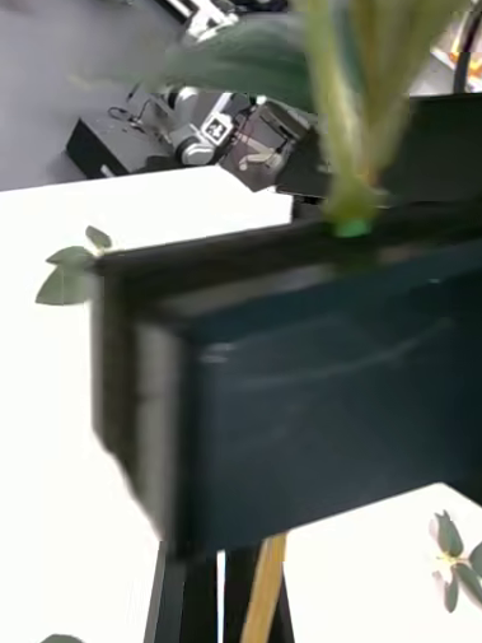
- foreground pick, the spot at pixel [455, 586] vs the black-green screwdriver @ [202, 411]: Not in this picture
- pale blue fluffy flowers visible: 0
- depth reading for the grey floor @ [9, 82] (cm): 239
